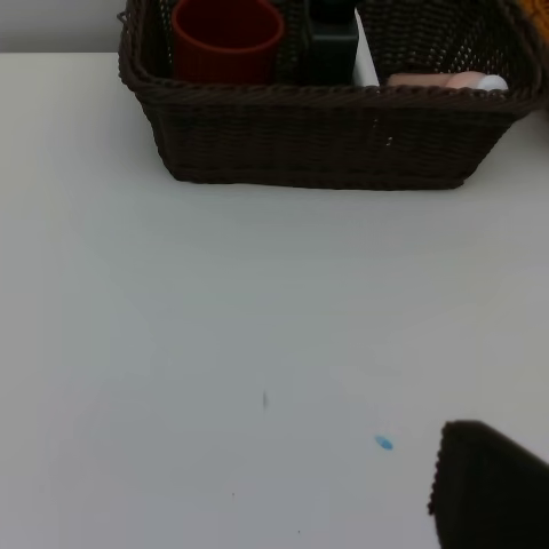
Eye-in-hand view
(1) What's the left-right and up-down distance between where the gripper is pointing and the bottle located at (332, 28)?
Solution: 9.5 cm right and 4.7 cm up in the gripper's frame.
(2) Give the along-axis distance from the fingertip plane to the dark basket located at (378, 137).
Solution: Looks like 37.4 cm.
(3) How far left/right must the TCP travel to sit in line with the dark basket located at (378, 137)?
Solution: Best guess: 12.8 cm right.
(4) Project the fingertip-to-bottle located at (332, 28) vector onto the approach axis: how long is it?
Solution: About 39.5 cm.
